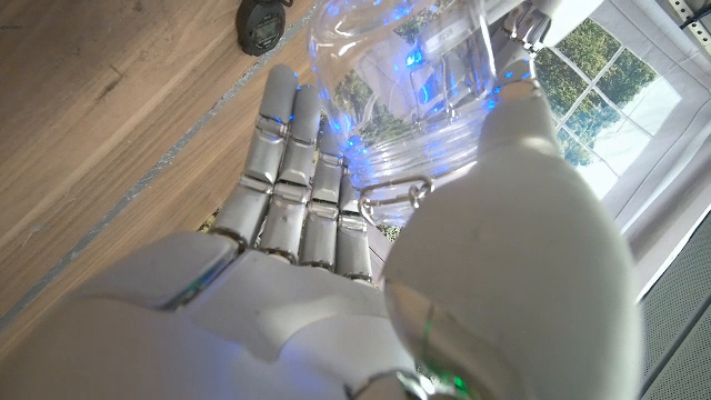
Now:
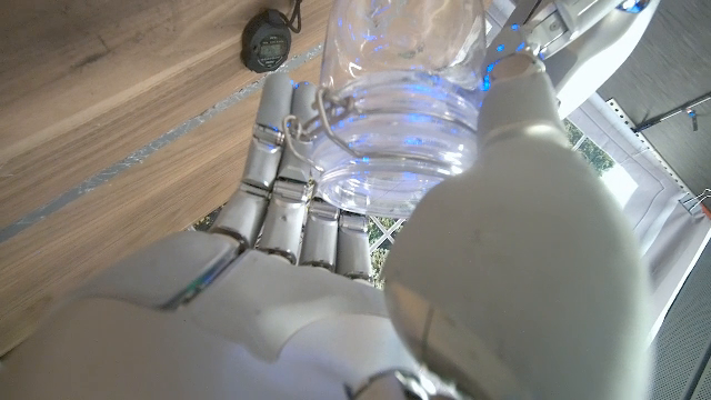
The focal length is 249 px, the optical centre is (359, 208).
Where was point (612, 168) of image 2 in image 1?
[653, 82]
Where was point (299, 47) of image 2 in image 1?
[293, 15]
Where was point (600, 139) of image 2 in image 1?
[641, 48]
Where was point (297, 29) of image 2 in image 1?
[289, 3]
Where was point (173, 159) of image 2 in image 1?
[196, 153]
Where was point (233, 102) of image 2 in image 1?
[239, 88]
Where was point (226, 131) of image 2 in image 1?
[237, 116]
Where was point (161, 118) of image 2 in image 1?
[179, 121]
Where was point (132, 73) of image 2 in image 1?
[146, 89]
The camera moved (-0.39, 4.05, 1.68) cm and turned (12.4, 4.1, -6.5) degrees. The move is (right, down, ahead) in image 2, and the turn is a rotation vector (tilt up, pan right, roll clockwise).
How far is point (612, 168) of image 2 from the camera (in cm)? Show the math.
In image 1: (653, 82)
Lens distortion: small, but non-square pixels can throw off triangulation
Depth ≈ 71.6 cm
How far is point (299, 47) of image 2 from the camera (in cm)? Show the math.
In image 1: (293, 15)
Lens distortion: small, but non-square pixels can throw off triangulation
Depth ≈ 36.0 cm
